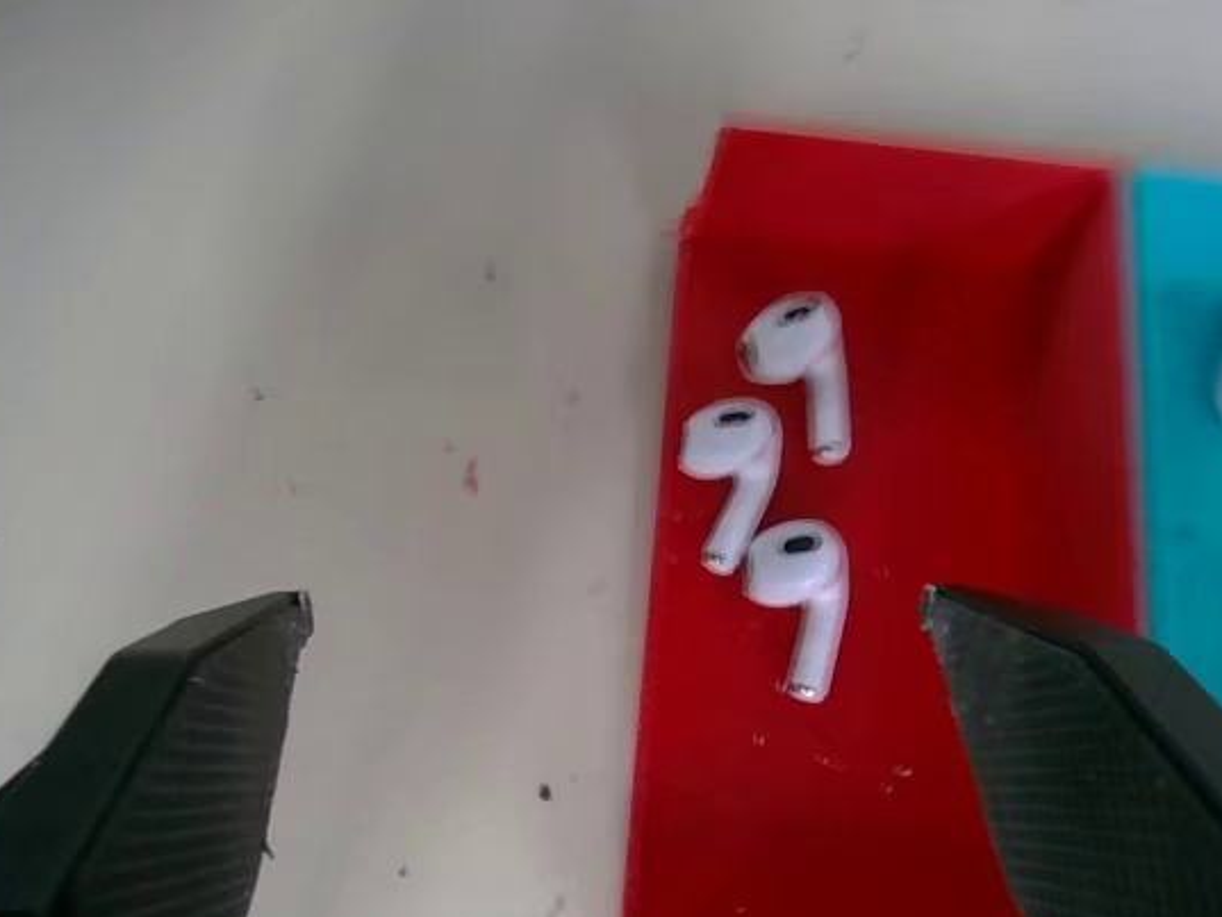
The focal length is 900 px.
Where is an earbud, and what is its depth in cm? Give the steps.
Pixel: (797, 558)
Endpoints: (796, 522), (796, 697)
Size in the image = 697 - 522 = 175 px
Physical size ≈ 3.3 cm
Distance = focal length · physical size / size in the image = 900 · 3.3 / 175 = 17.0 cm
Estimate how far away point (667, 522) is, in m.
0.183
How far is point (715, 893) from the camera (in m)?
0.166
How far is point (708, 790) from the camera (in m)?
0.171
